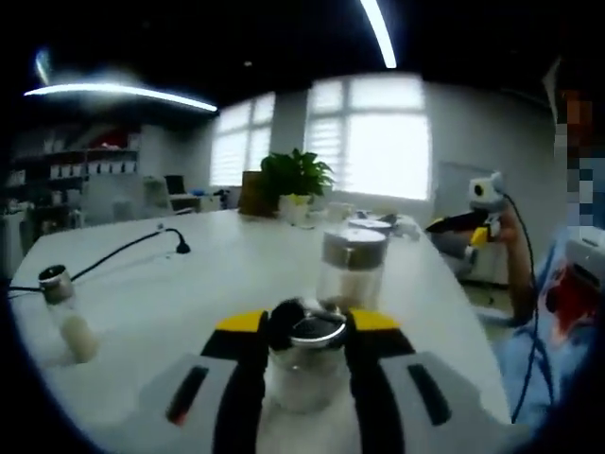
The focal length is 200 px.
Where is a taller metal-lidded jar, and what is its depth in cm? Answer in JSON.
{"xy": [354, 253], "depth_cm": 15.1}
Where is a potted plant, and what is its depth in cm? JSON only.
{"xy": [295, 174], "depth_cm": 95.8}
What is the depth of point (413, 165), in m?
2.102
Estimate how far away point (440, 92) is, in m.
1.732
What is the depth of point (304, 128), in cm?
273.0
